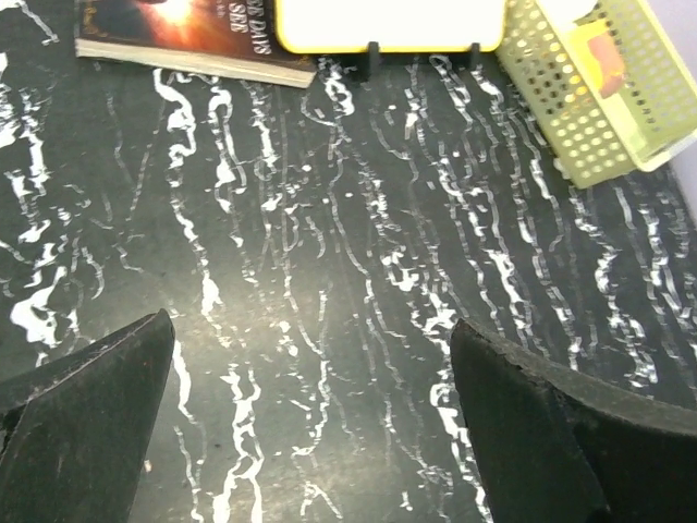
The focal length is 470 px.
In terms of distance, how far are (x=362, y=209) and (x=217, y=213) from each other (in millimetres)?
143

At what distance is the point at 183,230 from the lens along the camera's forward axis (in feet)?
1.245

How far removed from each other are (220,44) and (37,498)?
428mm

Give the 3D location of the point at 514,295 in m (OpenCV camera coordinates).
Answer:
(0.180, 0.037, 0.525)

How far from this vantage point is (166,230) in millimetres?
373

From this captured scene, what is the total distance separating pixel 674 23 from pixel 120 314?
87.1 centimetres

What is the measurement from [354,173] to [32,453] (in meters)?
0.420

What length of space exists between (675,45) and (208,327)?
2.650 feet

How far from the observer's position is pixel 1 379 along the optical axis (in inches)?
11.70

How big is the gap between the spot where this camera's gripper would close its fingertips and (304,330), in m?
0.261

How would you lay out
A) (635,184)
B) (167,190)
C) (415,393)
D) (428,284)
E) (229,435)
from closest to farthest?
(229,435)
(167,190)
(415,393)
(428,284)
(635,184)

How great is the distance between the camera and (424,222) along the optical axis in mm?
496

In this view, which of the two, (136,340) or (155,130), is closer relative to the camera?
(136,340)

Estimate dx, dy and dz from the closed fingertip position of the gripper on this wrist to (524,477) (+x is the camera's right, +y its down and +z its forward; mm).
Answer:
(48, 24, -51)

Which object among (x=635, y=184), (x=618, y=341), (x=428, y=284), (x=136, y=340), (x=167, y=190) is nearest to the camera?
(x=136, y=340)

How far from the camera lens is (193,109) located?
0.412 m

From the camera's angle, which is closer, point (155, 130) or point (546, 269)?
point (155, 130)

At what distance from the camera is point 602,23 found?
0.625 meters

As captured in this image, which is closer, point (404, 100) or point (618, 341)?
point (404, 100)

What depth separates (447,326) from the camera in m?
0.474

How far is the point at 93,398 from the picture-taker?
95 mm

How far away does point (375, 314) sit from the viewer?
0.441 metres

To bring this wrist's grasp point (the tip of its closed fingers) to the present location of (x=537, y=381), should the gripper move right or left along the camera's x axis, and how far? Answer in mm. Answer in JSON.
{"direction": "right", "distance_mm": 50}

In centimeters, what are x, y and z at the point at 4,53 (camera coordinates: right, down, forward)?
(-27.2, -16.5, 35.2)

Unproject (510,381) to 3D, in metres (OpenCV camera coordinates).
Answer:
(0.035, 0.026, 0.104)

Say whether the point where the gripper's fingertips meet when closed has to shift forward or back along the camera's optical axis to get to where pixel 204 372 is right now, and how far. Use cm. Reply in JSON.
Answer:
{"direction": "forward", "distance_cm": 21.0}

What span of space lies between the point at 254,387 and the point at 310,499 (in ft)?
0.327
